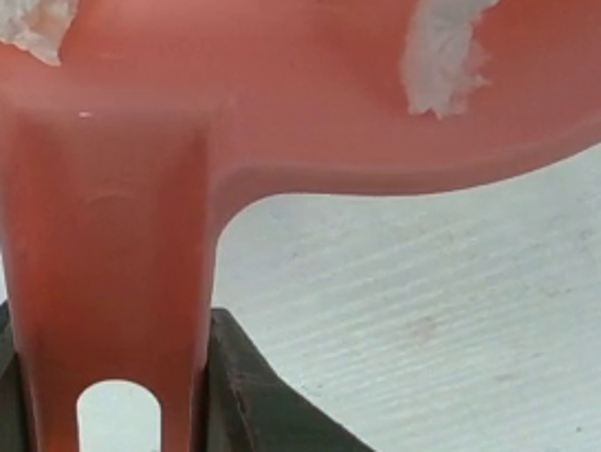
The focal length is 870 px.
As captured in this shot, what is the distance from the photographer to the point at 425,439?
0.791 ft

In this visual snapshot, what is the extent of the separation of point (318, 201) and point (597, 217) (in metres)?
0.063

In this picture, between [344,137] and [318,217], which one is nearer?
[344,137]

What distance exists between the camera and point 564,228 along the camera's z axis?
211 millimetres

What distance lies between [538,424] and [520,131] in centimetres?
15.3

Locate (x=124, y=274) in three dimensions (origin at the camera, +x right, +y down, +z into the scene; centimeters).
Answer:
(-2.3, 0.6, 11.2)

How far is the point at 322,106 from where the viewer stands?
0.110m

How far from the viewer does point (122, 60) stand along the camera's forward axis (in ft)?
0.366

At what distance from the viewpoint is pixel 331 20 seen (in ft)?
0.396

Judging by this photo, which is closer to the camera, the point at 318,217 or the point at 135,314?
the point at 135,314

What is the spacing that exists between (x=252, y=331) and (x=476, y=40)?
0.125 metres

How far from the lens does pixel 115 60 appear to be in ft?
0.365

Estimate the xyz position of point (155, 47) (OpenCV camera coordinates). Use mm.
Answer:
(-20, -24, 115)

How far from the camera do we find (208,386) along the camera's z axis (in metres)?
0.112

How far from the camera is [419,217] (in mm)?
209

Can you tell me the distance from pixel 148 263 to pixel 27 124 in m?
0.024

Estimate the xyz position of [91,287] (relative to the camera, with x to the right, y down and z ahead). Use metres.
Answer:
(-0.028, 0.008, 0.113)

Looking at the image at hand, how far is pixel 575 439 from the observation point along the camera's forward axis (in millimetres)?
241

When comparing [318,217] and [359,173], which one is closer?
[359,173]

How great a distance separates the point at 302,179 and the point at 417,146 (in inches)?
0.55
